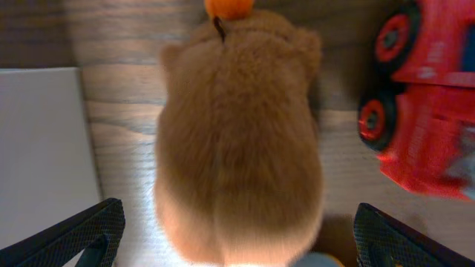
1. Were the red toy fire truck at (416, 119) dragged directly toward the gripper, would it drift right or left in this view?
left
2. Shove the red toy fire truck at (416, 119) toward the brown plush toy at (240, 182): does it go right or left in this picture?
left
